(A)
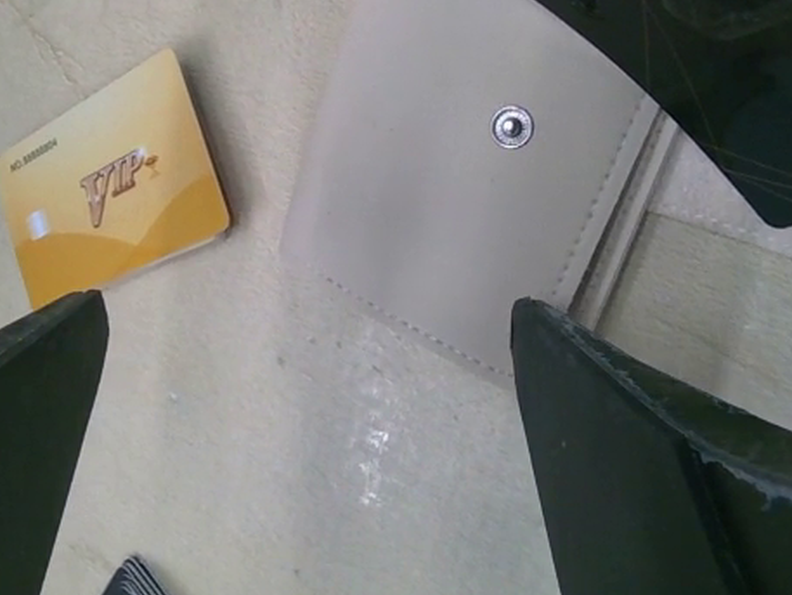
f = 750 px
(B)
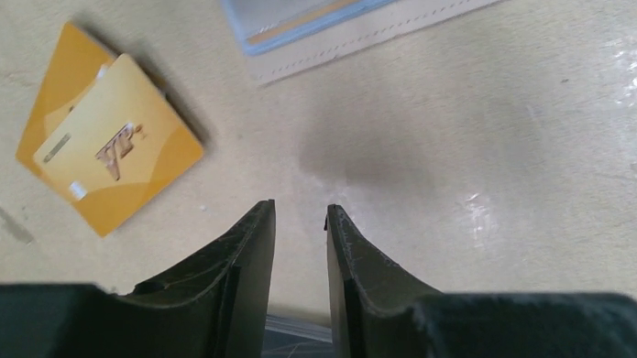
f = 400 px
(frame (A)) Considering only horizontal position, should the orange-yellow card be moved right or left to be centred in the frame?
right
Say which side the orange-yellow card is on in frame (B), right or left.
left
